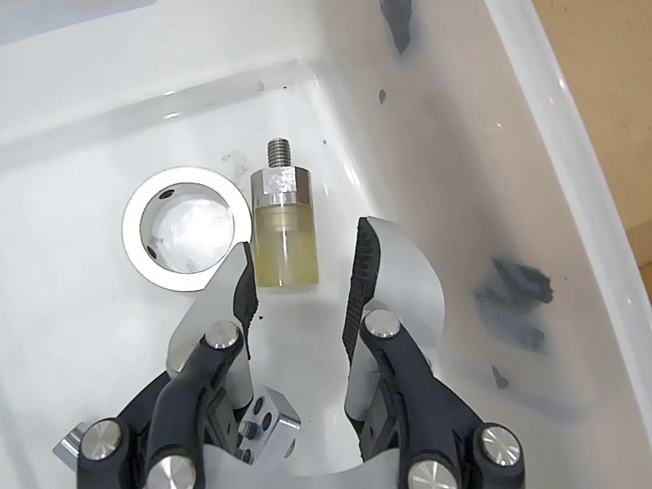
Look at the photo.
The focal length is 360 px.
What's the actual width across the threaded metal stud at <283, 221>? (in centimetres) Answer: Close to 2.3 centimetres.
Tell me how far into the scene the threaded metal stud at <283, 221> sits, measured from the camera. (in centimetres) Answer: 13.4 centimetres, roughly.
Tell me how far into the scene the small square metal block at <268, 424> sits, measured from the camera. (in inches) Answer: Roughly 5.1 inches.
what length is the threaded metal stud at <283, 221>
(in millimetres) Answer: It's 58 millimetres long.
